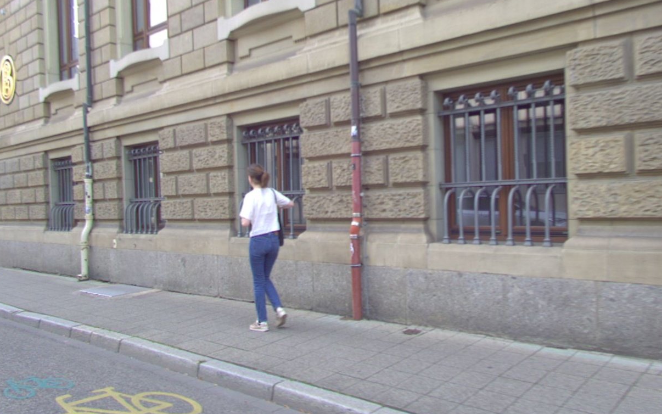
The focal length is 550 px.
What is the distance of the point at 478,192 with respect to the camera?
5.83 m

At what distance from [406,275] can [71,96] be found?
31.5 ft

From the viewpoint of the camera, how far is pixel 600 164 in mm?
4602

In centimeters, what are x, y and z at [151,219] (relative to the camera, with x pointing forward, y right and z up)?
(1090, -347, -24)

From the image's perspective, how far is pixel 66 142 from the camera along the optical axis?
12.1m

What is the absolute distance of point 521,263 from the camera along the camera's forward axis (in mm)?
5077

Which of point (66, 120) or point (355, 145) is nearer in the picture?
point (355, 145)

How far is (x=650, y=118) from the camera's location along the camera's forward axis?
4.37m

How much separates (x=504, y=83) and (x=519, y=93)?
0.24 m

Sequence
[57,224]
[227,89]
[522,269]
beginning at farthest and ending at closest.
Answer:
[57,224] > [227,89] > [522,269]

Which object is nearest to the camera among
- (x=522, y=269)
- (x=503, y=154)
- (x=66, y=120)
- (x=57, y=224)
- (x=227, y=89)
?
(x=522, y=269)

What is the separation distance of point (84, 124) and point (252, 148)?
4.89m

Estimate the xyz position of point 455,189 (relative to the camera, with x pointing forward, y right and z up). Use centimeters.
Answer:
(580, 135, 18)

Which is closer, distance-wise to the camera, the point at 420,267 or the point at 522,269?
the point at 522,269

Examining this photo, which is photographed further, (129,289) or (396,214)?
(129,289)

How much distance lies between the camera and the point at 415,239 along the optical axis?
19.5 ft

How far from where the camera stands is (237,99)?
8.07 m

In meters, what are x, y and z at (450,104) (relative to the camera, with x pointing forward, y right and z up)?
(6.02, 1.33, 1.11)

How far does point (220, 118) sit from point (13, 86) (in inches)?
350

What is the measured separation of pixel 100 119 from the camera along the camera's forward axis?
1085 cm

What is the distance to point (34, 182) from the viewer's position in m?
13.4

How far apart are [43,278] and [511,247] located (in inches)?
416

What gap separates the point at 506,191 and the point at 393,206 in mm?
1288
